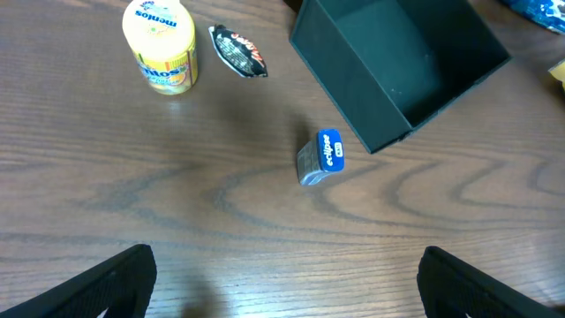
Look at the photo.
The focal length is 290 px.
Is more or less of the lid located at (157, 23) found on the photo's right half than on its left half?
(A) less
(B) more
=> (A)
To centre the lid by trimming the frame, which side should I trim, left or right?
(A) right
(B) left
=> (A)
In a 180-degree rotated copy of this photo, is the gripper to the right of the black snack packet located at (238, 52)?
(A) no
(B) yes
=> (A)
